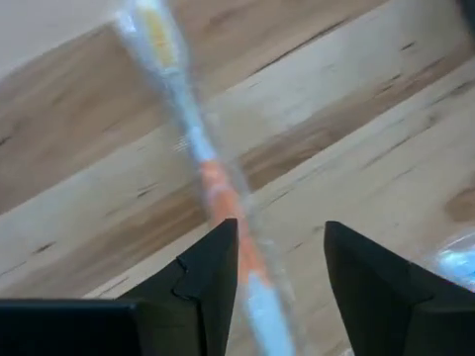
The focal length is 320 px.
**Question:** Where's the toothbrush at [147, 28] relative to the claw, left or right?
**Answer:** Left.

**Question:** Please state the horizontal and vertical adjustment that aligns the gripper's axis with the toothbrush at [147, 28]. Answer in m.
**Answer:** 0.05 m to the left and 0.07 m up.

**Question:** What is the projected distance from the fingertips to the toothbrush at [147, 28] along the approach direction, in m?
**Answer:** 0.04 m.

